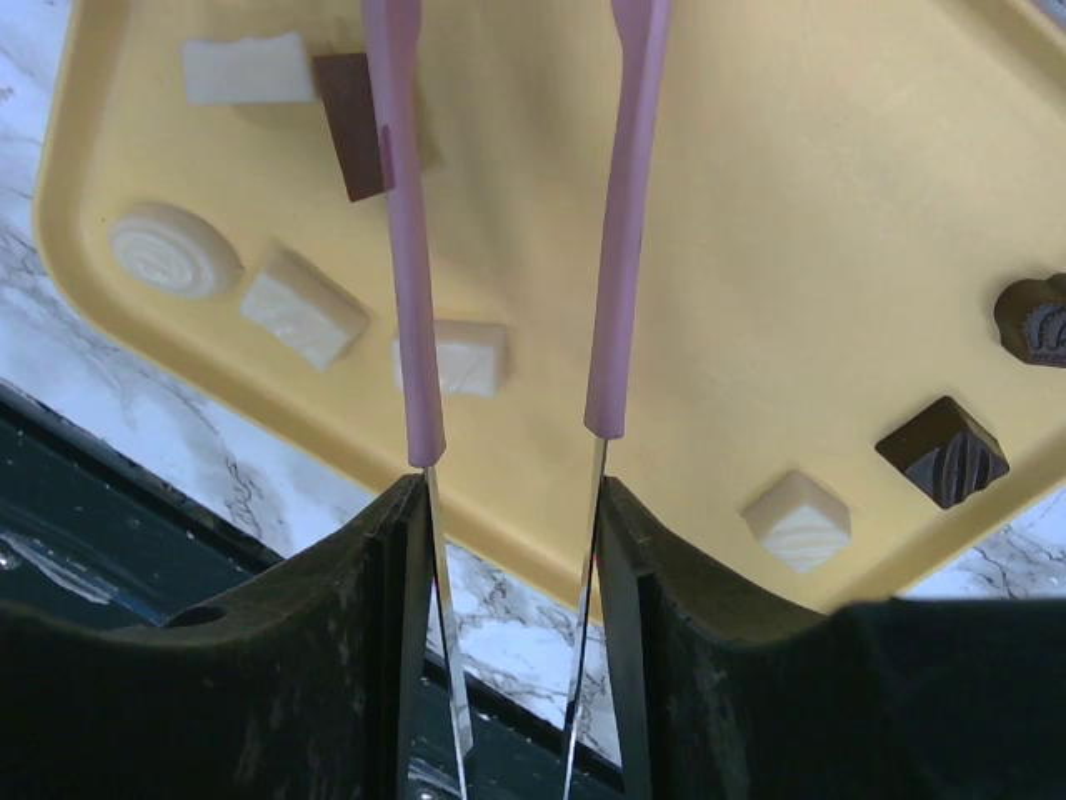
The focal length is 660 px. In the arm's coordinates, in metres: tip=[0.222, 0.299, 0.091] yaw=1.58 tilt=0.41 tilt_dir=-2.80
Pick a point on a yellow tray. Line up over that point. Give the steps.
Yellow tray: pixel (860, 167)
Going straight down, the gripper lands at: (552, 360)
Error right in the image ≈ 0.084 m
Error up in the image ≈ 0.061 m
Image right, in the arm's axes = (cos(yaw), sin(yaw)) = (cos(1.58), sin(1.58)) = (-0.009, 1.000)
Image up, in the arm's axes = (-sin(yaw), cos(yaw)) = (-1.000, -0.009)
Move = error right × image right + error up × image up = 0.084 × (-0.009, 1.000) + 0.061 × (-1.000, -0.009) = (-0.062, 0.083) m
Goal = tip + move = (0.222, 0.299) + (-0.062, 0.083) = (0.160, 0.382) m
Distance to move = √((-0.062)² + 0.083²) = 0.104 m
Already lined up (within 0.02 m)? 0.104 ≥ 0.02, so no
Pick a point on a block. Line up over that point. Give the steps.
Block: pixel (797, 520)
Going straight down, the gripper lands at: (552, 360)
Error right in the image ≈ 0.083 m
Error up in the image ≈ -0.049 m
Image right, in the arm's axes = (cos(yaw), sin(yaw)) = (cos(1.58), sin(1.58)) = (-0.009, 1.000)
Image up, in the arm's axes = (-sin(yaw), cos(yaw)) = (-1.000, -0.009)
Move = error right × image right + error up × image up = 0.083 × (-0.009, 1.000) + (-0.049) × (-1.000, -0.009) = (0.048, 0.083) m
Goal = tip + move = (0.222, 0.299) + (0.048, 0.083) = (0.270, 0.382) m
Distance to move = √(0.048² + 0.083²) = 0.096 m
Already lined up (within 0.02 m)? 0.096 ≥ 0.02, so no
